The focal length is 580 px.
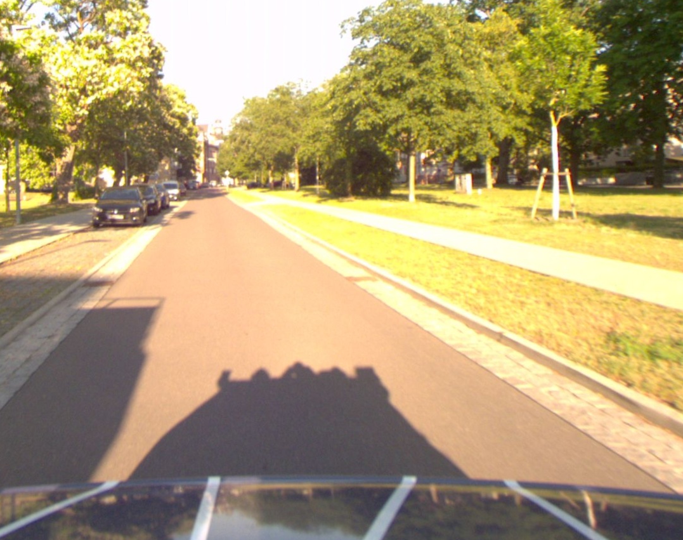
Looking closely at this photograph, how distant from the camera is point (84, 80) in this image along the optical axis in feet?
87.4

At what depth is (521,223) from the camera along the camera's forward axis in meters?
16.0

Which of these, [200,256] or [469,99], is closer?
[200,256]

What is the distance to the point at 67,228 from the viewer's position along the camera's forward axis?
18451mm

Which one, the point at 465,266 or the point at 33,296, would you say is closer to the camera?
the point at 33,296

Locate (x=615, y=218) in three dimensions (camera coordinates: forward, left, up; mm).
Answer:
(18359, -7405, 1597)

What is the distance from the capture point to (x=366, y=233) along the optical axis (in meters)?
16.1

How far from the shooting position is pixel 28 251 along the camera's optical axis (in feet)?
41.2

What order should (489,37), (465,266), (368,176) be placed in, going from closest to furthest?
1. (465,266)
2. (368,176)
3. (489,37)

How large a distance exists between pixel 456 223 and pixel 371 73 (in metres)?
9.09

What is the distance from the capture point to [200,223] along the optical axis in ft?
69.9

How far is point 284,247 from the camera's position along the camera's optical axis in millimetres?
14077

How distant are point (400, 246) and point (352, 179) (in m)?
22.8

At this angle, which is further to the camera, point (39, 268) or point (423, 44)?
point (423, 44)

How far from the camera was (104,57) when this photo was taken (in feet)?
94.6

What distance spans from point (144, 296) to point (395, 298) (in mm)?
3679

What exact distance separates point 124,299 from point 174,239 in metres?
8.14

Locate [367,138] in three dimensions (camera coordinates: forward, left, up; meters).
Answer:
(32.64, -1.21, 7.40)

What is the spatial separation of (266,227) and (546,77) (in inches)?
365

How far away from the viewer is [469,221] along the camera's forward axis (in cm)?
1772

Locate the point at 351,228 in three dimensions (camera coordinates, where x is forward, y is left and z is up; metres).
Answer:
(17.53, -0.11, 1.25)

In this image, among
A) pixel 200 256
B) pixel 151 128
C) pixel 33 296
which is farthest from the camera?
pixel 151 128

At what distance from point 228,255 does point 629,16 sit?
38419mm
